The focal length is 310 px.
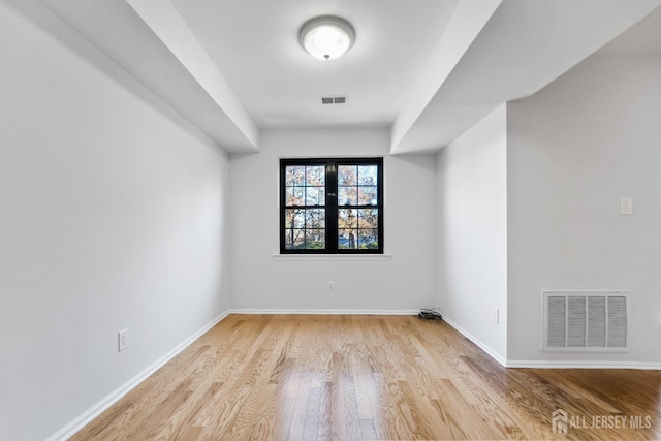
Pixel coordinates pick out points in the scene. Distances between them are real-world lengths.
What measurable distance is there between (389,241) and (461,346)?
1567mm

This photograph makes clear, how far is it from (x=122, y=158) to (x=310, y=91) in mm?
1755

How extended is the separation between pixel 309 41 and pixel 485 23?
3.66ft

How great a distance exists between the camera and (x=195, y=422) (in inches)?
68.2

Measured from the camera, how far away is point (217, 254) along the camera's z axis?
376 centimetres

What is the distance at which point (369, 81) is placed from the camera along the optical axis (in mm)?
2832

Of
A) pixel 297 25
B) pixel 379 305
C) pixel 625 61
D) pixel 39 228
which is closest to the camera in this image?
pixel 39 228

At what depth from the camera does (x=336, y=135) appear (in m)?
4.16

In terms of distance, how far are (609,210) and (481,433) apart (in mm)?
1974

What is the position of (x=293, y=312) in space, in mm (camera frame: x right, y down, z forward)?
(-478, 1199, 4086)

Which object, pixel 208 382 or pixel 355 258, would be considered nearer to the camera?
pixel 208 382

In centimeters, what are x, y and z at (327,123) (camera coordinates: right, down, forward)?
(-3, -122, 394)

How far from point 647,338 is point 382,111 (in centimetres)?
303

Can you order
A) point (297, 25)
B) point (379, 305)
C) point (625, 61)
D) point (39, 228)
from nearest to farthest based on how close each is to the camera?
point (39, 228)
point (297, 25)
point (625, 61)
point (379, 305)

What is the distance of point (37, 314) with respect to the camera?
146 centimetres

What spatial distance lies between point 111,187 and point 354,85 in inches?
84.2

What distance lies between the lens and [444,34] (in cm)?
208

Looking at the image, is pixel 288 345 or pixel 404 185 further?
pixel 404 185

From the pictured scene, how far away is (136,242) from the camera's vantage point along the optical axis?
220 centimetres

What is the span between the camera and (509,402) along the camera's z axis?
6.33 feet

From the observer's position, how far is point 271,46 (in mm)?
2299

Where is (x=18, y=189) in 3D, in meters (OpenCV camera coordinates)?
(-1.38, -0.14, 1.38)

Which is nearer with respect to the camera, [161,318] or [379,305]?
[161,318]
